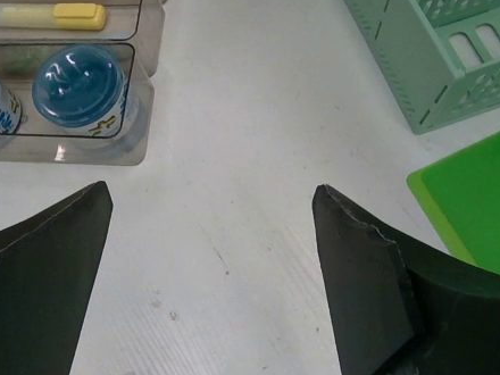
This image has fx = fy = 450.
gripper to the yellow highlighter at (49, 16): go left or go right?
Left

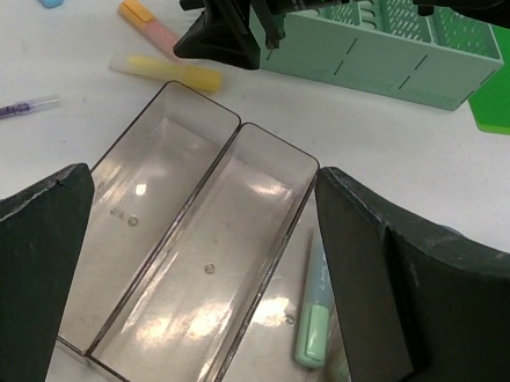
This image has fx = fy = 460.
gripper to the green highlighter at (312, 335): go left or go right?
Right

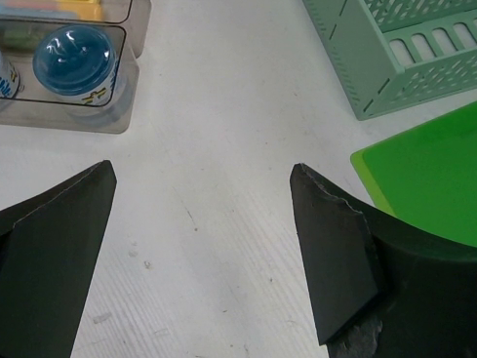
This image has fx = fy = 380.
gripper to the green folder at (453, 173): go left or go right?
Right

